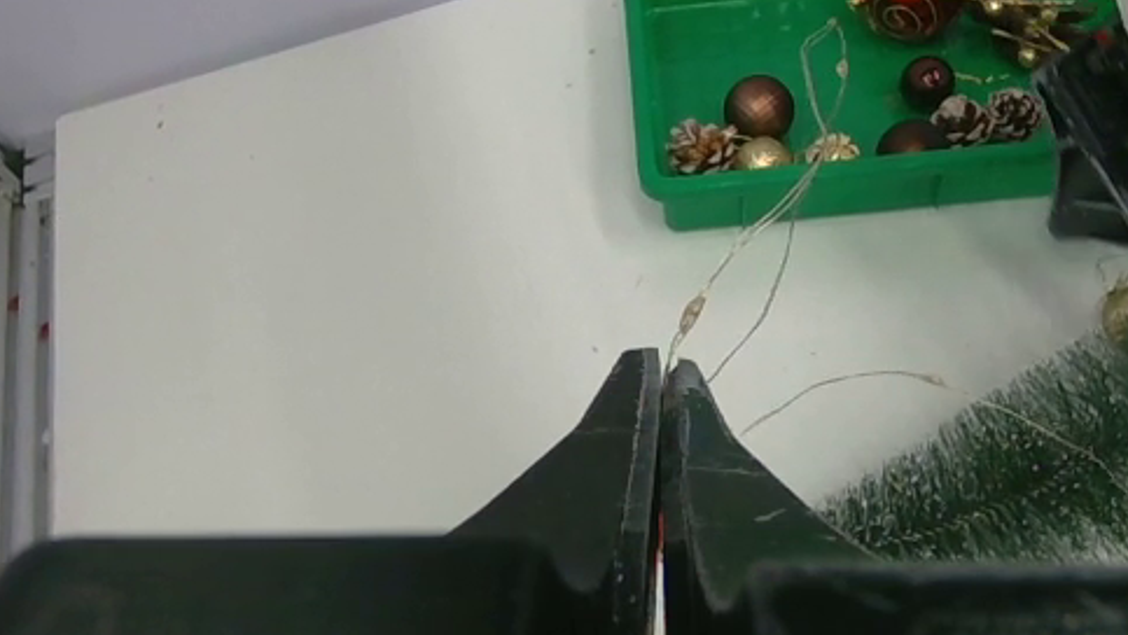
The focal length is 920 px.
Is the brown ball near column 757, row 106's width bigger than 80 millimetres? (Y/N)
N
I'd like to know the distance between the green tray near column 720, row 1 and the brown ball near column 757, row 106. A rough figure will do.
approx. 153 millimetres
